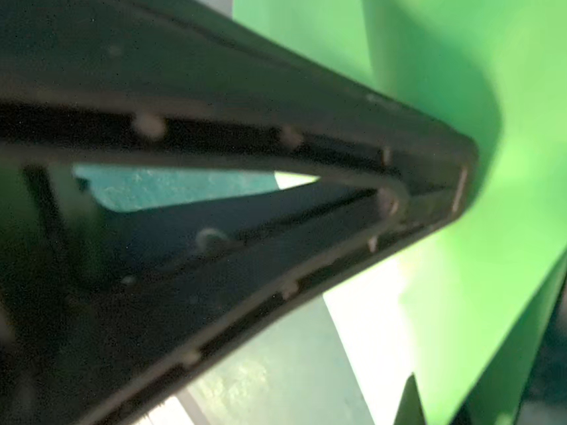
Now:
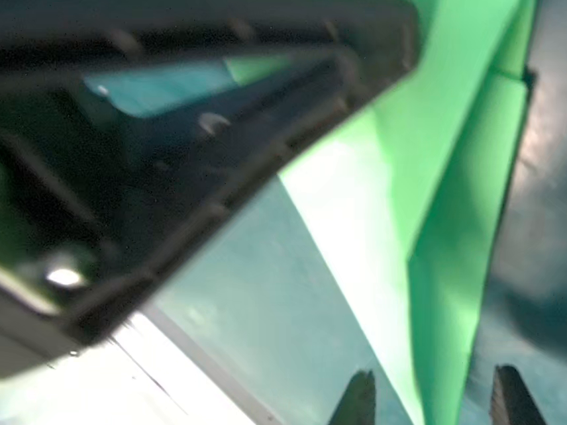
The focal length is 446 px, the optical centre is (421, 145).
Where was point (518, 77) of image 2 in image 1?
moved
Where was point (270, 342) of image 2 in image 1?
out of view
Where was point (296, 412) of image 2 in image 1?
out of view
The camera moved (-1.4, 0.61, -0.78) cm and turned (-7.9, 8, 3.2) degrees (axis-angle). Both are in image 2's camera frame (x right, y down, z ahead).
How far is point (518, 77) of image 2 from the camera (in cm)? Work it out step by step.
Same point in image 1: it moved, so can't triangulate
Depth by eye: about 8.6 cm
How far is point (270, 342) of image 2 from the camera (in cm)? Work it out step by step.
Same point in image 1: out of view, so can't triangulate
Depth by eye: about 16.6 cm
